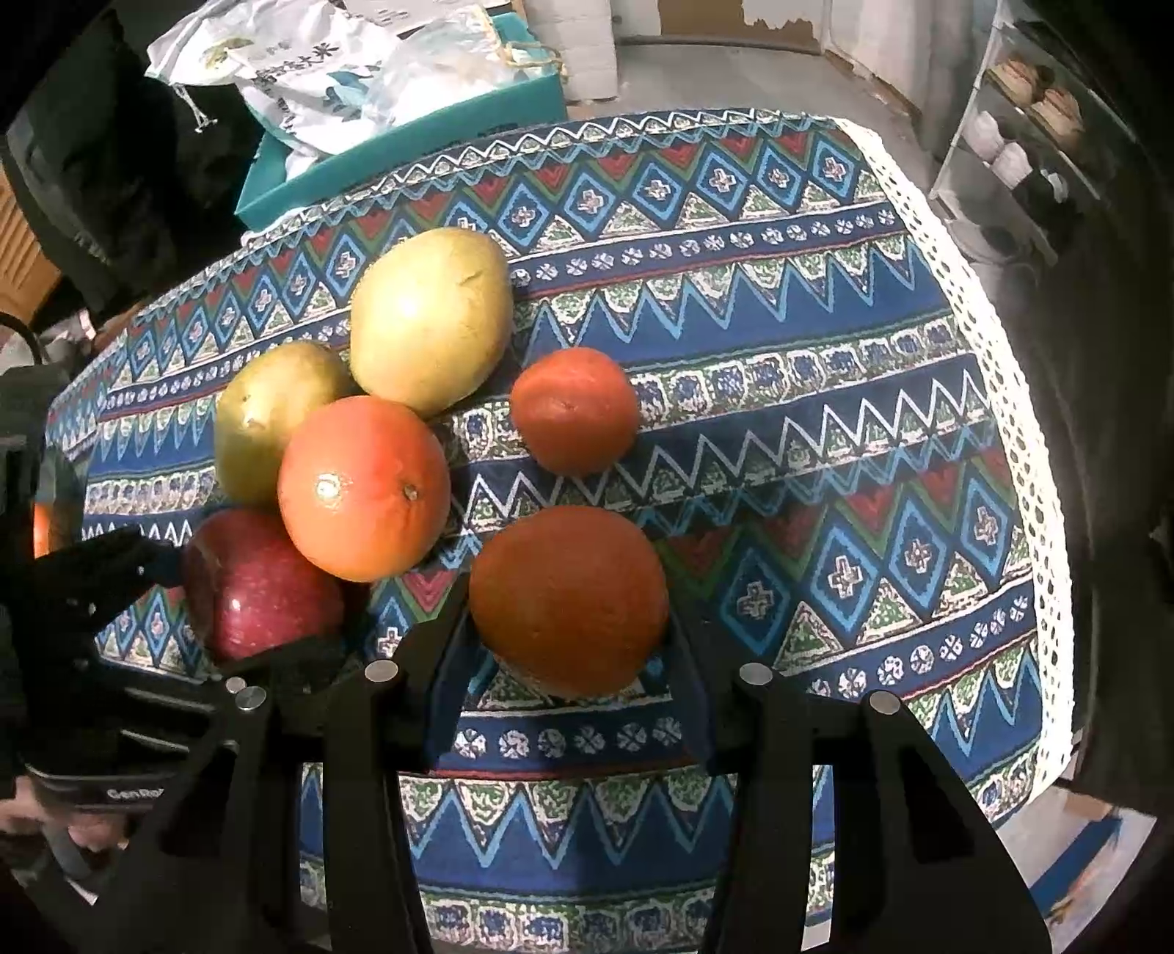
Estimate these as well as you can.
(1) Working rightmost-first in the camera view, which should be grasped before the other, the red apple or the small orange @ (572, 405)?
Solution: the small orange
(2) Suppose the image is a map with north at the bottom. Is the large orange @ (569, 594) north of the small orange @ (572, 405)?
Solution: yes
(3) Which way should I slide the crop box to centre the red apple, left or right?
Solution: left
